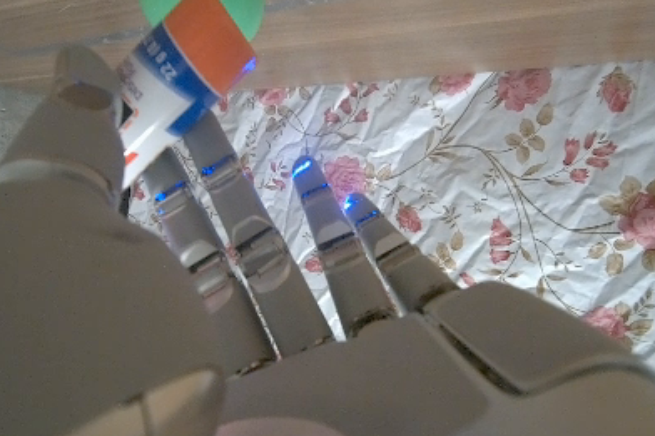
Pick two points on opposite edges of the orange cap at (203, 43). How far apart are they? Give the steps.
Physical size ≈ 1.8 cm
Opposite edges: (186, 57), (233, 22)
Size in pixels = √((233 - 186)² + (57 - 22)²) = 59 px
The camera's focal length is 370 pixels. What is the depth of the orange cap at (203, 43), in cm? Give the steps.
Distance from the camera = focal length × physical size / size in pixels = 370 × 1.8 / 59 = 11.3 cm
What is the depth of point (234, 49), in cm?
11.5
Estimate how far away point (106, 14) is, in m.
0.364
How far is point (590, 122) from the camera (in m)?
0.455
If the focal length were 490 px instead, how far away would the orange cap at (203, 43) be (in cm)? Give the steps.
Distance from the camera = focal length × physical size / size in pixels = 490 × 1.8 / 59 = 14.9 cm
